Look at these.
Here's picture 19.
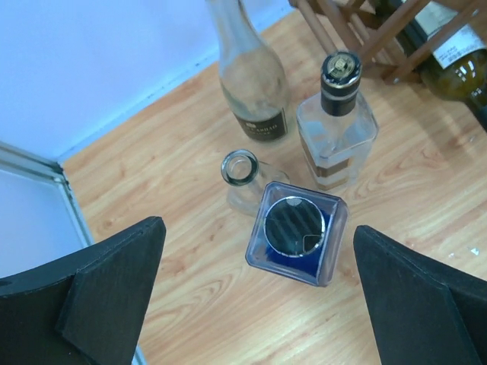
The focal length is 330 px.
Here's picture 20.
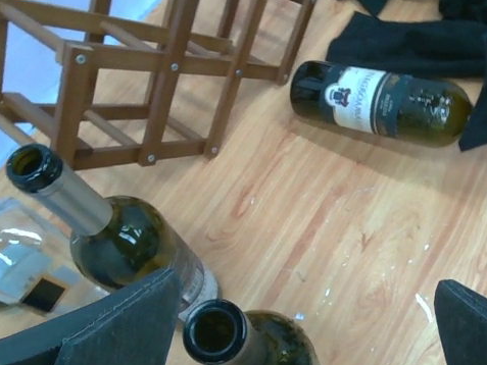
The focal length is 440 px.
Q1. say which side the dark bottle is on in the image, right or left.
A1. left

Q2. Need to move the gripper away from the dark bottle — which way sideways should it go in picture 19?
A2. left

